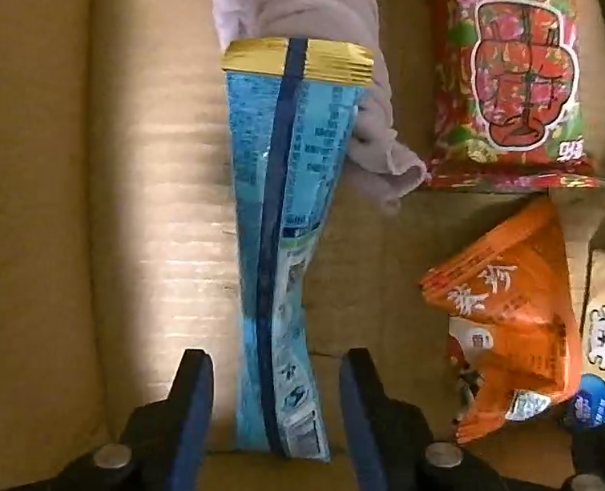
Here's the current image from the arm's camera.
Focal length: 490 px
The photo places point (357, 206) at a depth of 20.0 cm.
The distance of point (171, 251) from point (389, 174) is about 9.4 cm.
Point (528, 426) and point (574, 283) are 7.8 cm apart.
